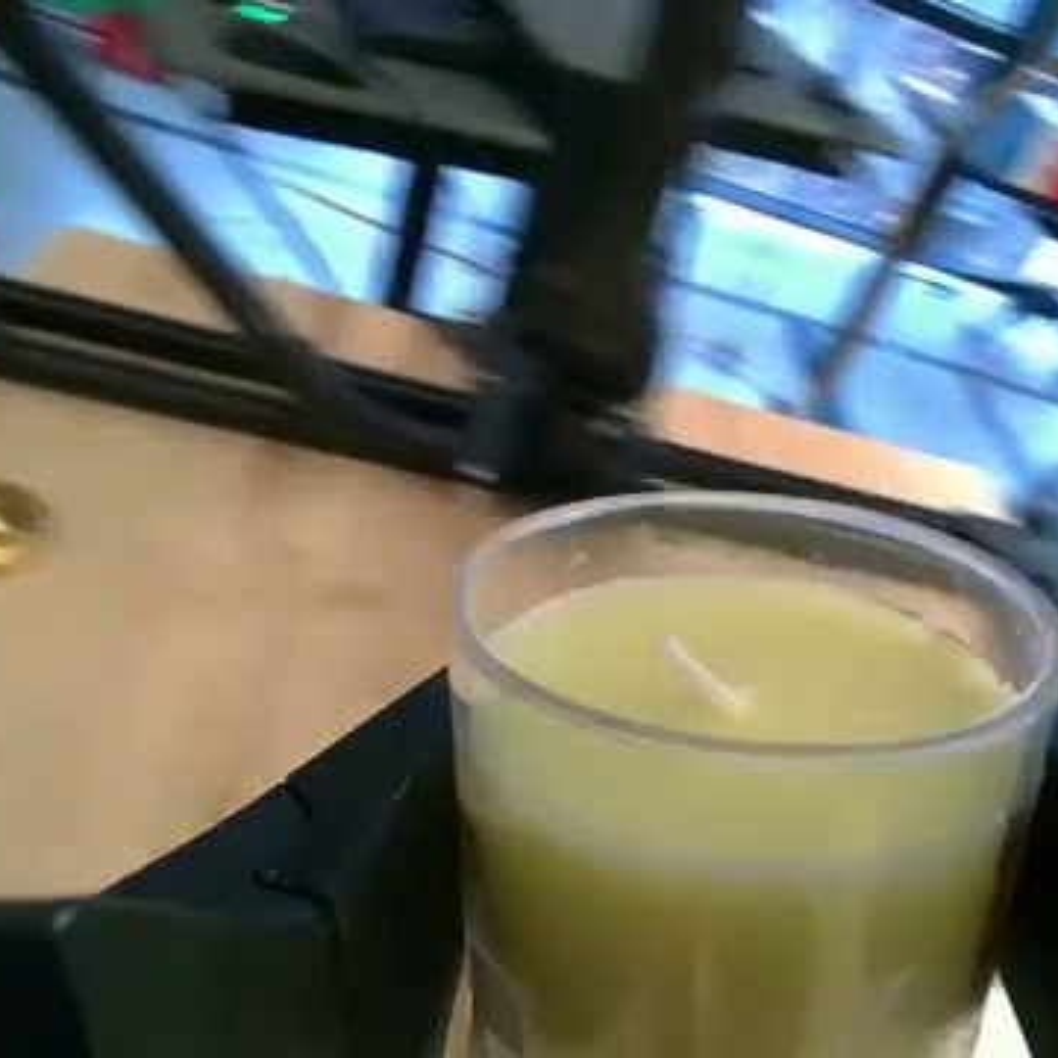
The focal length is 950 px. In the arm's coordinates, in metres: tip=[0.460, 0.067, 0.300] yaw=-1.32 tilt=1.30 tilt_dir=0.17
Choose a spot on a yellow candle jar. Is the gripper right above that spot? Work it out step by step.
Yellow candle jar: at (756, 671)
Spot straight below the gripper: (726, 692)
Error right in the image ≈ -0.002 m
Error up in the image ≈ -0.009 m (as if seen from straight overhead; perspective puts the point's pixel above the landing spot)
Image right, in the arm's axes = (cos(yaw), sin(yaw)) = (cos(-1.32), sin(-1.32)) = (0.248, -0.969)
Image up, in the arm's axes = (-sin(yaw), cos(yaw)) = (0.969, 0.248)
Move = error right * image right + error up * image up = -0.002 * (0.248, -0.969) + (-0.009) * (0.969, 0.248) = (-0.009, 0.000) m
New position = tip + move = (0.460, 0.067) + (-0.009, 0.000) = (0.451, 0.067) m
Length of the move = sqrt((-0.009)^2 + 0.000^2) = 0.009 m
Lined up (within 0.02 m)? 0.009 < 0.02, so yes
